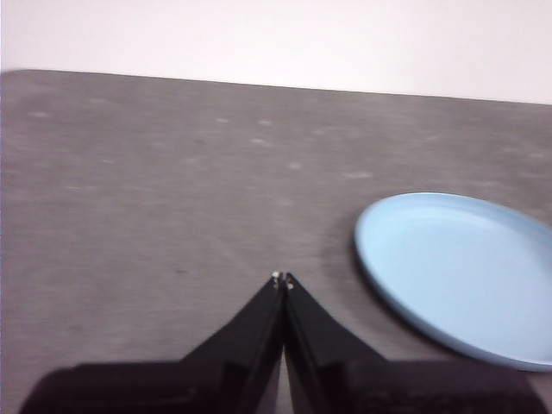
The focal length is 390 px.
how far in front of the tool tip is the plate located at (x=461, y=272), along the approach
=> 18.2 cm
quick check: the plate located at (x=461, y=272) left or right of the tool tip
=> right
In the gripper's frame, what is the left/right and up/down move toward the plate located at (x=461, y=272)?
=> right 15.3 cm / down 9.9 cm
